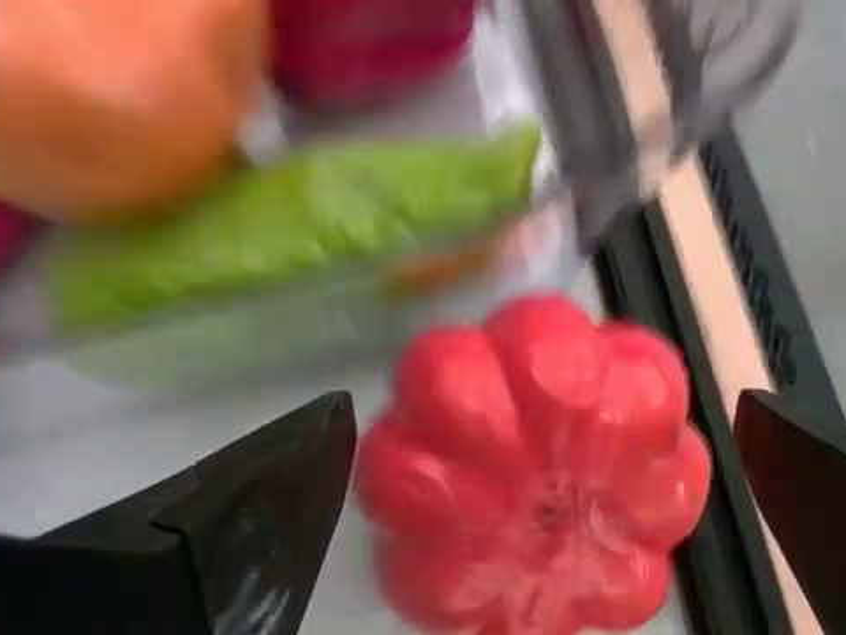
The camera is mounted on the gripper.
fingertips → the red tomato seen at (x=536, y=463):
1.1 cm
